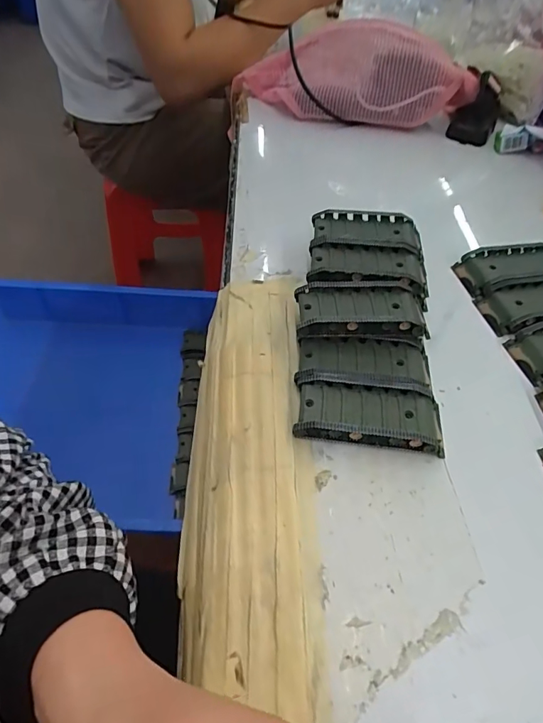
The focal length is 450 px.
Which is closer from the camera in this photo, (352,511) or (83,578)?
(83,578)

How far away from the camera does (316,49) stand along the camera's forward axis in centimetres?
60.0

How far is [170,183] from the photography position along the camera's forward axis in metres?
1.010

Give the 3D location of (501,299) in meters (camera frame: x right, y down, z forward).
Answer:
(0.192, -0.052, 0.377)

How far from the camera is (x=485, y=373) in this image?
0.343 m

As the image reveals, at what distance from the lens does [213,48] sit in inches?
25.28

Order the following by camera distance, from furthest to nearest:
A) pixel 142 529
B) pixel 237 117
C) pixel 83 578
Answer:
pixel 237 117, pixel 142 529, pixel 83 578

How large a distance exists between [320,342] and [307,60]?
0.476m

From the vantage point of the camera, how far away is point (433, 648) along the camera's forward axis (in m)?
0.228

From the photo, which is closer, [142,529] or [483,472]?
[483,472]

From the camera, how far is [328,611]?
236 millimetres

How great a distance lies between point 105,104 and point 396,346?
806mm

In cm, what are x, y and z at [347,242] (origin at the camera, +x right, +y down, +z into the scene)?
(6.4, -10.1, 38.3)

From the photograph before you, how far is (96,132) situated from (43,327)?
0.420m

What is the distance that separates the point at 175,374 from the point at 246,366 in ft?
1.262

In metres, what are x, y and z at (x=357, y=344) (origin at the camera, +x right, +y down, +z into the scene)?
(0.064, -0.012, 0.337)

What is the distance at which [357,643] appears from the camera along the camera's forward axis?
0.746ft

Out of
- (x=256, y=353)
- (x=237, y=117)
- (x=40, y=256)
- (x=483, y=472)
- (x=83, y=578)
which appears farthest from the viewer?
(x=40, y=256)

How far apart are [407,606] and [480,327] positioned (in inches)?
9.06

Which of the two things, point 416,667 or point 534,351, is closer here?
point 416,667

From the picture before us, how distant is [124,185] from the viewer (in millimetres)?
1024

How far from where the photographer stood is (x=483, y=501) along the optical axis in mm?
277

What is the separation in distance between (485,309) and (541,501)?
16.6cm
